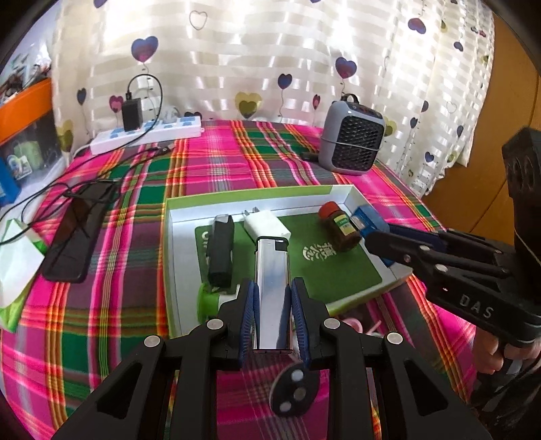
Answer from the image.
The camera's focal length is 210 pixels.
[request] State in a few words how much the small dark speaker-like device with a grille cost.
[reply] Can't tell from the photo.
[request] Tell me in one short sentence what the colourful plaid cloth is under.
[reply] The plaid cloth is under the white box with the green interior.
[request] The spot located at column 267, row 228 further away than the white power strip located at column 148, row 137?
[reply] nope
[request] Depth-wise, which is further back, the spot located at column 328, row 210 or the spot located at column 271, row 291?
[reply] the spot located at column 328, row 210
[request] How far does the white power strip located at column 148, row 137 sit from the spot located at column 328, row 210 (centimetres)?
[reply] 37 cm
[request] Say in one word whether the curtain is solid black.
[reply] No
